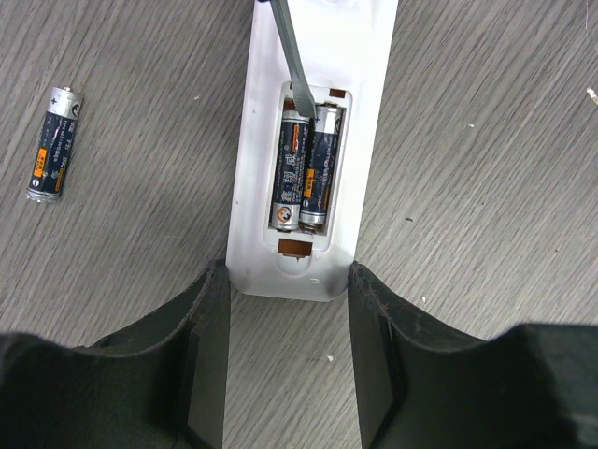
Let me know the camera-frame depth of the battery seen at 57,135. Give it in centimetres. ~12.9 centimetres
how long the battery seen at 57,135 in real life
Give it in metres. ~0.042 metres
